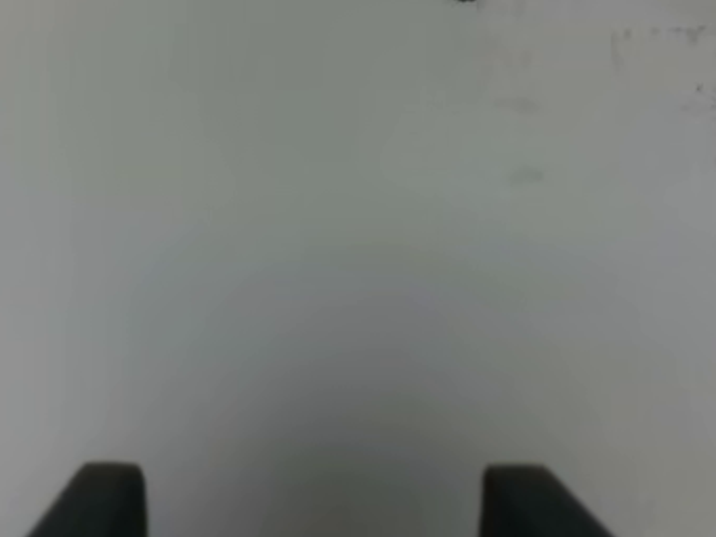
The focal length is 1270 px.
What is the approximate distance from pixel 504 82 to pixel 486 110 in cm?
1.4

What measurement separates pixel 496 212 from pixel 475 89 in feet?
0.166

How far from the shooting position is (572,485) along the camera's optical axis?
1.233 ft

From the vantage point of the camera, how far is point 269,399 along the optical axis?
0.384 metres

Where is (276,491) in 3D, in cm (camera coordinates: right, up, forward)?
(-2.4, -6.4, 37.1)

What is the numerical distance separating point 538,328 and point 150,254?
0.125 meters

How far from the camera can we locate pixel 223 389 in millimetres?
385

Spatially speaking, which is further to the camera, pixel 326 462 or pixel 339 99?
pixel 339 99

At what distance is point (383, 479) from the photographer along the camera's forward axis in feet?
1.227

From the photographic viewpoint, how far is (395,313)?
400 mm

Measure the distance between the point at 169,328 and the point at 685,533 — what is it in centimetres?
16.2

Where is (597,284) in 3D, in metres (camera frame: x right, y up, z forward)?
(0.075, -0.005, 0.408)

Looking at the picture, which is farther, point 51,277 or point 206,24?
point 206,24

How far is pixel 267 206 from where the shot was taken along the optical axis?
417 millimetres

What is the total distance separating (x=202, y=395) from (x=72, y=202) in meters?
0.082

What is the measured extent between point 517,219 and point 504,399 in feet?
0.210

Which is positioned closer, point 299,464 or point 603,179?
point 299,464

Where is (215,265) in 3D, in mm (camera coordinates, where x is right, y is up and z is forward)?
(-46, 1, 406)

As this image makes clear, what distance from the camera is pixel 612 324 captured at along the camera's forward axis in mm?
402

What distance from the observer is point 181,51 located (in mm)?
447

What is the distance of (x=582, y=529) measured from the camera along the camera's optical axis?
0.344ft
